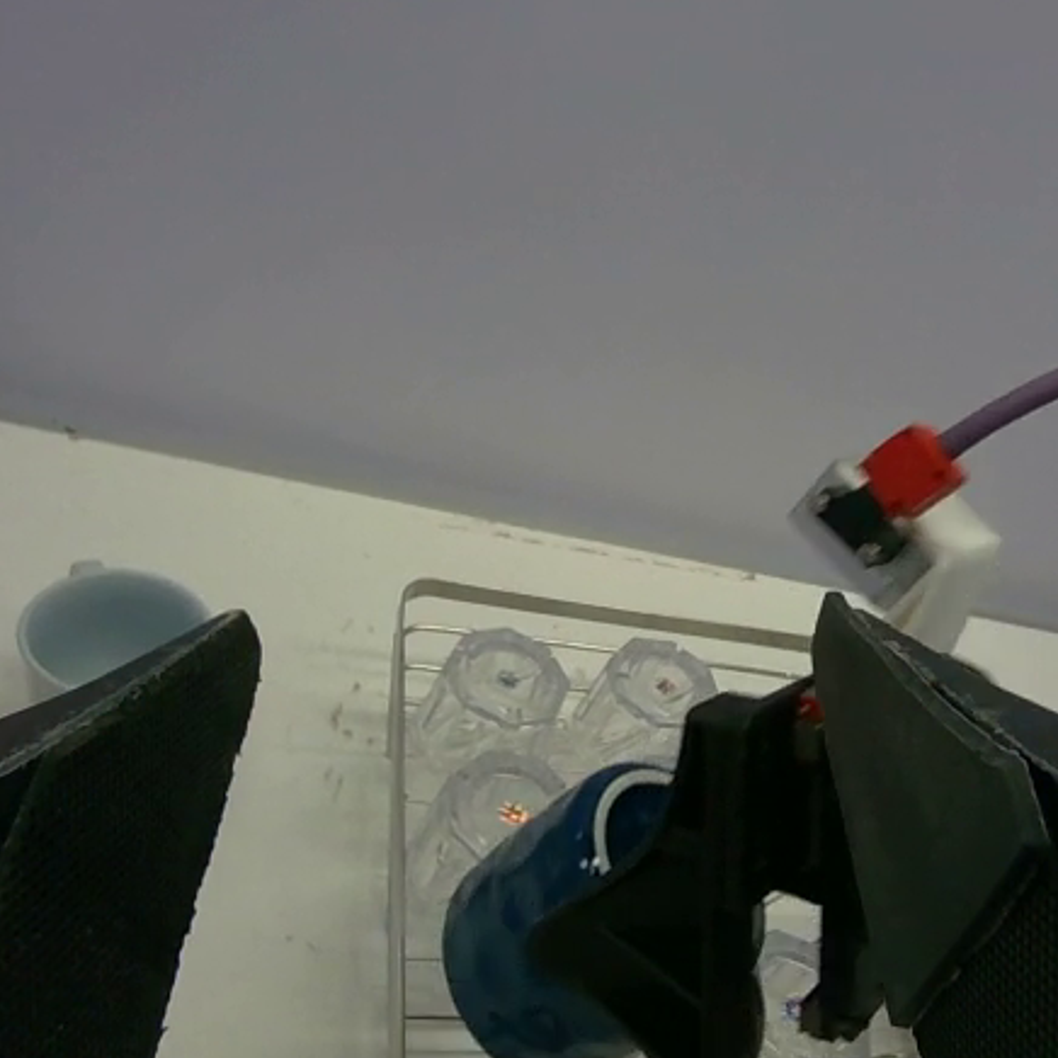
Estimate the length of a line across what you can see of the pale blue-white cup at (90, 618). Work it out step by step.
Real size ≈ 7.4 cm
Edges: (23, 652), (169, 580)
Size in pixels = sqrt((169 - 23)^2 + (652 - 580)^2) = 163 px
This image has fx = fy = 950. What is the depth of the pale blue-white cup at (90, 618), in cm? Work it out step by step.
Distance from the camera = focal length * real size / size in pixels = 950 * 7.4 / 163 = 43.1 cm
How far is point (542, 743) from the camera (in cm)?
47.9
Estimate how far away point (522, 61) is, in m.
0.613
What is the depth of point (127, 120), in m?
0.607
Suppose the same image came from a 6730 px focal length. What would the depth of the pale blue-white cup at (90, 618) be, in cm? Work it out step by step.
Distance from the camera = focal length * real size / size in pixels = 6730 * 7.4 / 163 = 305.5 cm
